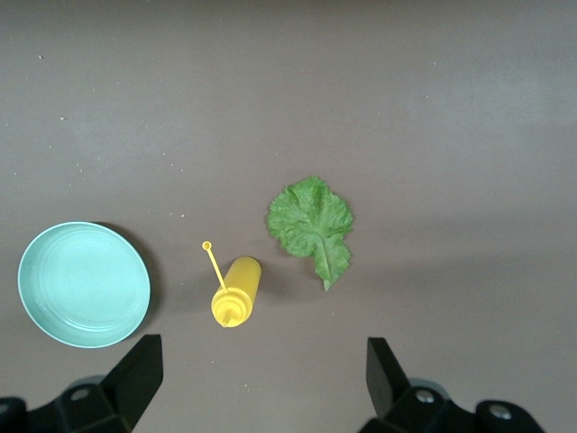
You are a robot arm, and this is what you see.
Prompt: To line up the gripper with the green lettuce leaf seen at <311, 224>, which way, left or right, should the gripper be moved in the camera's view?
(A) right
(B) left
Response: A

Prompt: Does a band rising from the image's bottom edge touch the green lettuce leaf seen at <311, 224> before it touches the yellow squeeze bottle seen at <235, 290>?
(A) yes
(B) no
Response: B

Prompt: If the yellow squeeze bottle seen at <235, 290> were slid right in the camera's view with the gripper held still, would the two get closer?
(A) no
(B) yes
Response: B

